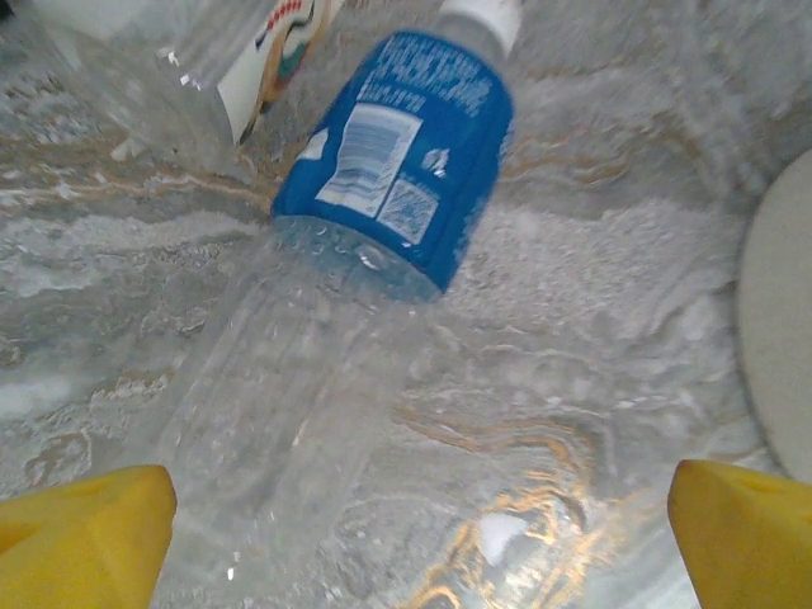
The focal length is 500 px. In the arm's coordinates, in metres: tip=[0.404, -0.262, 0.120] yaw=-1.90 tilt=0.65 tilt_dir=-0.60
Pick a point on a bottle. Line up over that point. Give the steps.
Bottle: at (267, 421)
Where the gripper would land: (367, 442)
Error right in the image ≈ -0.037 m
Error up in the image ≈ 0.009 m
Image right, in the arm's axes = (cos(yaw), sin(yaw)) = (cos(-1.90), sin(-1.90)) = (-0.323, -0.946)
Image up, in the arm's axes = (-sin(yaw), cos(yaw)) = (0.946, -0.323)
Move = error right × image right + error up × image up = -0.037 × (-0.323, -0.946) + 0.009 × (0.946, -0.323) = (0.020, 0.032) m
Target = tip + move = (0.404, -0.262) + (0.020, 0.032) = (0.424, -0.230) m
Length of the move = √(0.020² + 0.032²) = 0.038 m
Lined up to begin with (within 0.02 m)? 0.038 ≥ 0.02, so no
